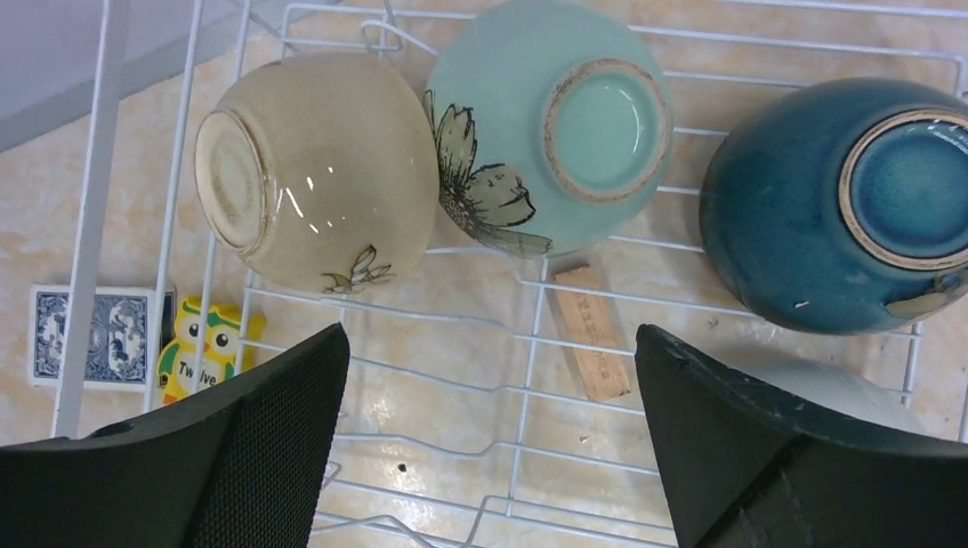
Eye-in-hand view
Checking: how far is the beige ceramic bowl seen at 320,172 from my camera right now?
0.187m
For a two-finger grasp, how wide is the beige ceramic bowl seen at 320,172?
0.106m
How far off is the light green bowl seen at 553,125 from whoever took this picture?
0.175m
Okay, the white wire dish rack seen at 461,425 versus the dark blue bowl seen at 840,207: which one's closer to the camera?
the dark blue bowl
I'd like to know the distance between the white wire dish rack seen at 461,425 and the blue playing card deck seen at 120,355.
0.218m
